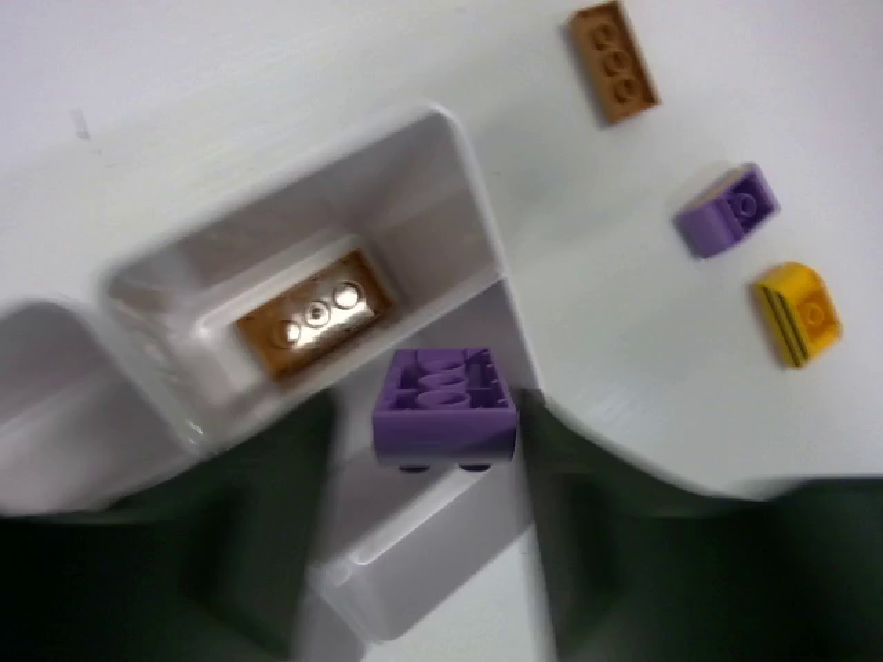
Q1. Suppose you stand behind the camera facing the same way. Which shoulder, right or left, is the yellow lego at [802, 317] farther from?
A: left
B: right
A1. A

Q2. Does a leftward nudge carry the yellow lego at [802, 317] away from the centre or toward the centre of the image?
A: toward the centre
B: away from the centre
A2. A

